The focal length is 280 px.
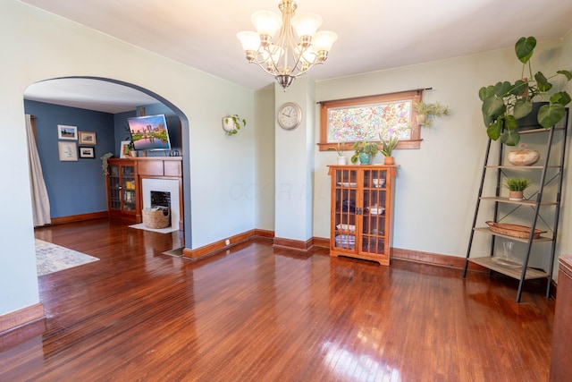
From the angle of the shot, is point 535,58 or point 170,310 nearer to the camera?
point 170,310

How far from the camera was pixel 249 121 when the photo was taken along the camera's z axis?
477 cm

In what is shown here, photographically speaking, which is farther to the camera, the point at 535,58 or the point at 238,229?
the point at 238,229

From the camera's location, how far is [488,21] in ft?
8.16

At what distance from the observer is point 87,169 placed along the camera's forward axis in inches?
258

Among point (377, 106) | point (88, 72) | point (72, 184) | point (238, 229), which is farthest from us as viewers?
point (72, 184)

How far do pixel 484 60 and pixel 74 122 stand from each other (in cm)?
769

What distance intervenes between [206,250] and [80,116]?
499cm

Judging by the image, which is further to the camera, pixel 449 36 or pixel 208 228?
pixel 208 228

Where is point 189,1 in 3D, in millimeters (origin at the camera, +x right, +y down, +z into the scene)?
(-753, -1471, 2164)

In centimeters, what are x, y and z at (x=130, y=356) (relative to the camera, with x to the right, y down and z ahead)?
(-105, 112, 190)

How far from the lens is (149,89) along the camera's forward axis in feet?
10.3

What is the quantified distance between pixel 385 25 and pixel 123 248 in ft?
15.0

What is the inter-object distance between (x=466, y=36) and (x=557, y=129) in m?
1.26

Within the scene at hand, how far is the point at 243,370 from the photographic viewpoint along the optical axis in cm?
176

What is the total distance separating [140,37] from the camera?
276cm

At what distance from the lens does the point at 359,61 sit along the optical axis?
3.43m

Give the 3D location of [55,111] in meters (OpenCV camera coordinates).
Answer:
(-4.91, -1.70, 5.95)

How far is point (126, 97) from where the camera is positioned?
525cm

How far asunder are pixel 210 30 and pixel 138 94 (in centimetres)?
312

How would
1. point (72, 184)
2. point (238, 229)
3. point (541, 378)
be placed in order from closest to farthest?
point (541, 378) < point (238, 229) < point (72, 184)

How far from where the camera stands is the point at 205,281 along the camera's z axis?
3115mm

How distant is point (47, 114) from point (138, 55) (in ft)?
14.6
